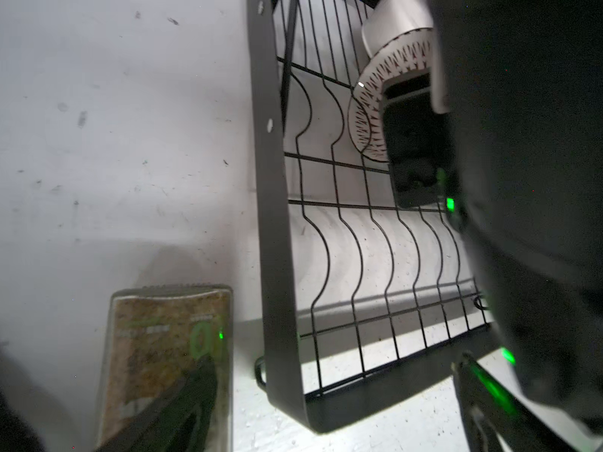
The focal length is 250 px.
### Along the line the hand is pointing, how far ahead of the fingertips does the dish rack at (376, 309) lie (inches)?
4.3 in

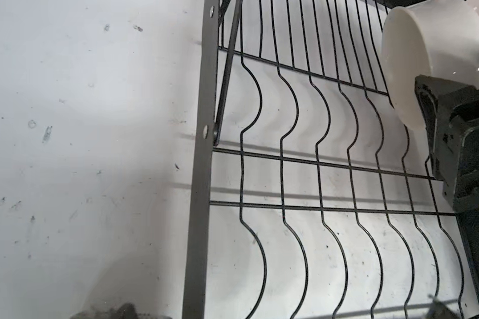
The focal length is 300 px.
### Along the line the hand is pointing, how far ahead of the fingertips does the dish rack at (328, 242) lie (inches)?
5.1 in

